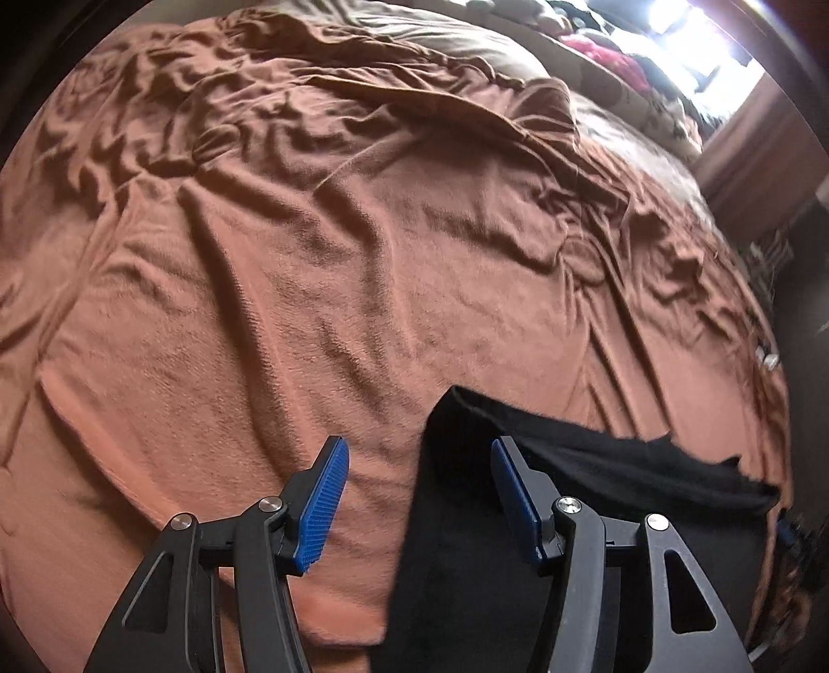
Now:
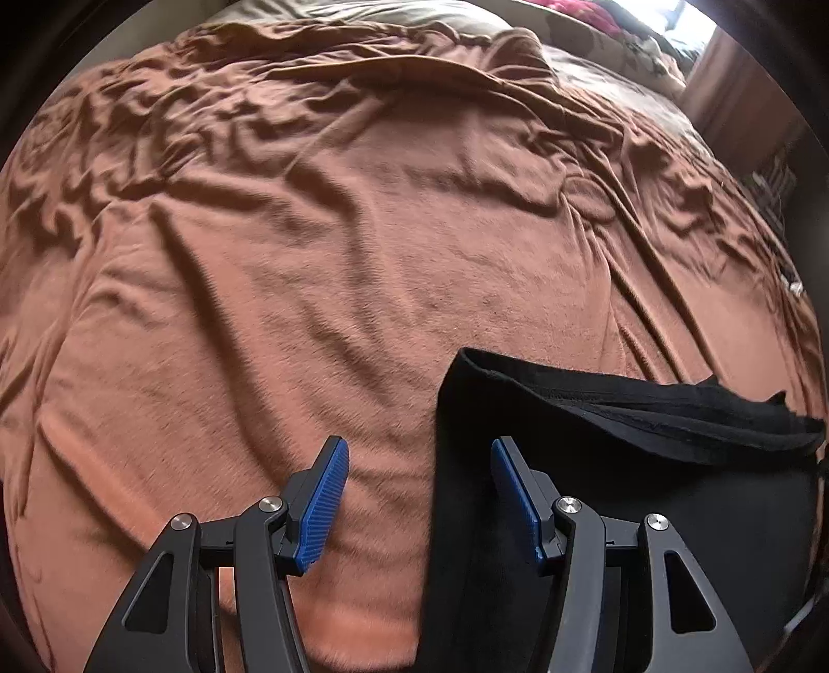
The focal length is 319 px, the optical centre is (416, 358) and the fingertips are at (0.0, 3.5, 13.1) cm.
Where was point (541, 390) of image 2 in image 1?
[511, 428]
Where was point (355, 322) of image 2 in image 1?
[364, 347]
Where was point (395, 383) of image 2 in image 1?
[392, 405]
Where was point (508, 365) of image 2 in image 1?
[487, 403]
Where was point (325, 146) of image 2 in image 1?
[355, 170]
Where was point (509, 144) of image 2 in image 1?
[521, 198]
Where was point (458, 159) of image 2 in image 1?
[473, 207]
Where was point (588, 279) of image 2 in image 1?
[567, 336]
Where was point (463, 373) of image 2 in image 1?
[450, 406]
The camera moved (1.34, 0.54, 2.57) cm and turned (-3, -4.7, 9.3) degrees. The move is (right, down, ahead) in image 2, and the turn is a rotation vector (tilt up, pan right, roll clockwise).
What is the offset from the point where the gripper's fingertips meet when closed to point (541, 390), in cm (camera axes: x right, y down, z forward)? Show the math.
In image 1: (511, 428)
Lens distortion: small
Corrected for the turn = (511, 428) rotated by (3, 4.7, -9.3) degrees = (548, 394)
Parallax in x = 548 - 541 = 7 px, too small to triangulate
Estimated depth ≈ 14.2 cm
Right of the camera ≈ 5.9 cm
Down from the camera ≈ 1.5 cm
Offset = (right, down, depth) - fingertips = (5.9, 1.5, 14.2) - (0.0, 3.5, 13.1) = (5.9, -2.0, 1.1) cm
Would closing now pinch that exact spot? no
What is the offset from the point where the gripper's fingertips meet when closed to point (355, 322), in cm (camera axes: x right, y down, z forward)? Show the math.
In image 1: (364, 347)
Lens distortion: small
Corrected for the turn = (364, 347) rotated by (3, 4.7, -9.3) degrees = (388, 337)
Parallax in x = 388 - 355 = 33 px
Pixels from centre = 388 - 416 = -28 px
Depth = (focal length × move right - pixels from centre × move ahead) / parallax = (319 × 1.34 - (-28) × 2.57) / 33 = (427.46 - (-71.96)) / 33 = 499.42 / 33 = 15.1 cm
Right of the camera = (x - centre x) × depth / focal length = (355 - 416) × 15.1 / 319 = -2.9 cm
Down from the camera = (y - centre y) × depth / focal length = (322 - 358) × 15.1 / 319 = -1.7 cm
Offset = (right, down, depth) - fingertips = (-2.9, -1.7, 15.1) - (0.0, 3.5, 13.1) = (-2.9, -5.2, 2.0) cm
Would closing now pinch that exact spot? no
